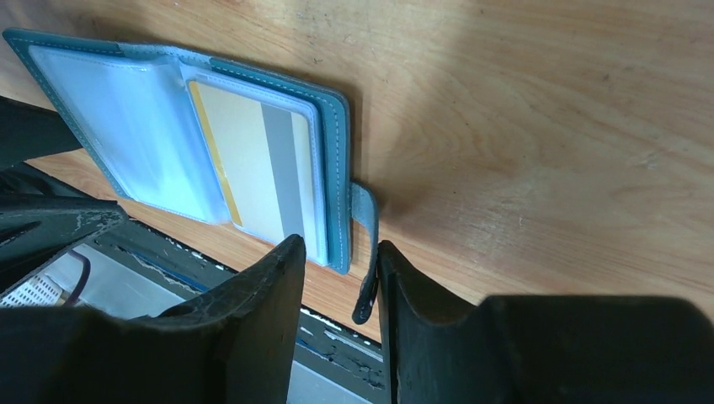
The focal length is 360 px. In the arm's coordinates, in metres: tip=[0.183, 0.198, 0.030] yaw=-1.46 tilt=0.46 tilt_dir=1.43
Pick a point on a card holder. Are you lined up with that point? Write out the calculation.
Card holder: at (211, 135)
Going straight down, the gripper lands at: (350, 226)
Error right in the image ≈ -0.064 m
Error up in the image ≈ 0.031 m
Image right, in the arm's axes = (cos(yaw), sin(yaw)) = (cos(-1.46), sin(-1.46)) = (0.111, -0.994)
Image up, in the arm's axes = (-sin(yaw), cos(yaw)) = (0.994, 0.111)
Move = error right × image right + error up × image up = -0.064 × (0.111, -0.994) + 0.031 × (0.994, 0.111) = (0.024, 0.067) m
Goal = tip + move = (0.183, 0.198) + (0.024, 0.067) = (0.207, 0.265) m
Length of the move = √(0.024² + 0.067²) = 0.071 m
Lined up (within 0.02 m)? 0.071 ≥ 0.02, so no
